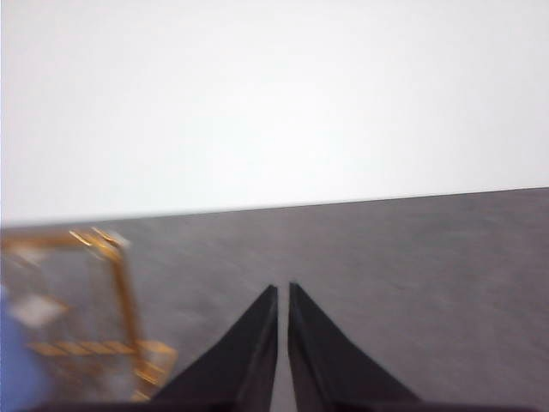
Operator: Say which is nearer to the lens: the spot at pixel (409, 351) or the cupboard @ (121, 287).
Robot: the cupboard @ (121, 287)
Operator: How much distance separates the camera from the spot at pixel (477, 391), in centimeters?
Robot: roughly 34.2 centimeters
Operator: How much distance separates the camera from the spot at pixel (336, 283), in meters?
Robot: roughly 0.511 meters
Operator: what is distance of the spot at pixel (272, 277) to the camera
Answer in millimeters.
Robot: roughly 540 millimeters
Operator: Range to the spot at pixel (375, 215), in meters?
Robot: roughly 0.686 meters
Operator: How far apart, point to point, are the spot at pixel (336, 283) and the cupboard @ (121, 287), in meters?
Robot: roughly 0.281 meters
